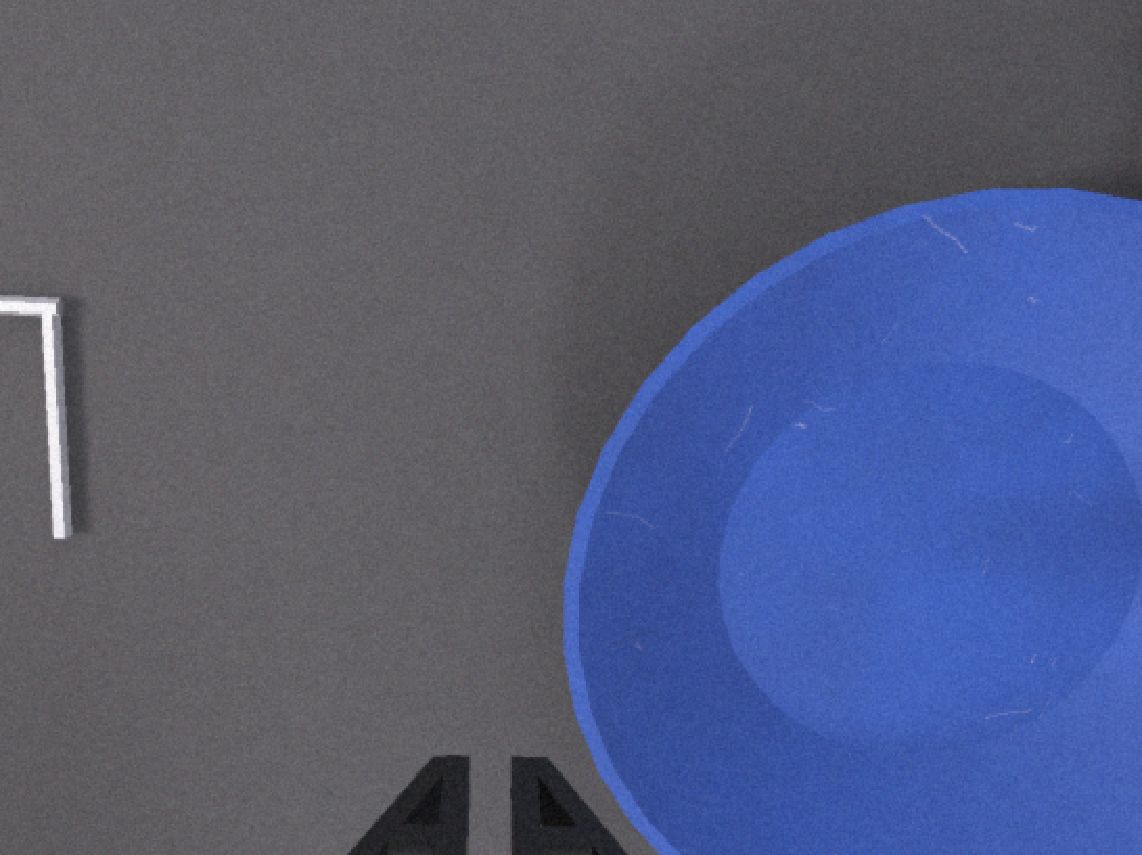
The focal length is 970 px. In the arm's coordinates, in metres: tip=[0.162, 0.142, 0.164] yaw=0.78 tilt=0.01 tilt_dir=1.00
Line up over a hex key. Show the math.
Hex key: pixel (53, 387)
Spot straight below the gripper: (488, 549)
Error right in the picture ≈ -0.089 m
Error up in the picture ≈ 0.036 m
Picture right, in the arm's axes = (cos(yaw), sin(yaw)) = (cos(0.78), sin(0.78)) = (0.711, 0.703)
Picture up, in the arm's axes = (-sin(yaw), cos(yaw)) = (-0.703, 0.711)
Move = error right · picture right + error up · picture up = -0.089 · (0.711, 0.703) + 0.036 · (-0.703, 0.711) = (-0.089, -0.037) m
Target = tip + move = (0.162, 0.142) + (-0.089, -0.037) = (0.073, 0.105) m
Length of the move = √((-0.089)² + (-0.037)²) = 0.096 m
Already lined up (within 0.02 m)? 0.096 ≥ 0.02, so no
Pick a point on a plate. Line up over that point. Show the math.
Plate: pixel (979, 557)
Spot straight below the gripper: (488, 549)
Error right in the picture ≈ 0.101 m
Error up in the picture ≈ 0.001 m
Picture right, in the arm's axes = (cos(yaw), sin(yaw)) = (cos(0.78), sin(0.78)) = (0.711, 0.703)
Picture up, in the arm's axes = (-sin(yaw), cos(yaw)) = (-0.703, 0.711)
Move = error right · picture right + error up · picture up = 0.101 · (0.711, 0.703) + 0.001 · (-0.703, 0.711) = (0.071, 0.072) m
Target = tip + move = (0.162, 0.142) + (0.071, 0.072) = (0.233, 0.214) m
Length of the move = √(0.071² + 0.072²) = 0.101 m
Already lined up (within 0.02 m)? 0.101 ≥ 0.02, so no
